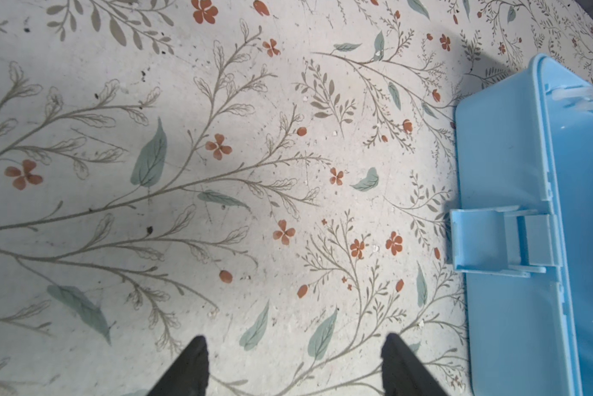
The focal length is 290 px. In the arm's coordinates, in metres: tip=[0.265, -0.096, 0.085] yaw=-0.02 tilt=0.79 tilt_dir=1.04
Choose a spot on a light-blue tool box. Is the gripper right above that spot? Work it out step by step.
Light-blue tool box: pixel (571, 372)
Spot straight below the gripper: (232, 311)
Offset right in the picture ≈ 0.196 m
Offset up in the picture ≈ -0.038 m
Picture right, in the arm's axes = (cos(yaw), sin(yaw)) = (cos(-0.02), sin(-0.02)) = (1.000, -0.020)
Picture up, in the arm's axes = (-sin(yaw), cos(yaw)) = (0.020, 1.000)
Move = offset right · picture right + offset up · picture up = 0.196 · (1.000, -0.020) + (-0.038) · (0.020, 1.000) = (0.195, -0.042) m
Target = tip + move = (0.265, -0.096) + (0.195, -0.042) = (0.460, -0.138) m
Distance to move = √(0.195² + (-0.042)²) = 0.199 m
Lined up (within 0.02 m)? 0.199 ≥ 0.02, so no
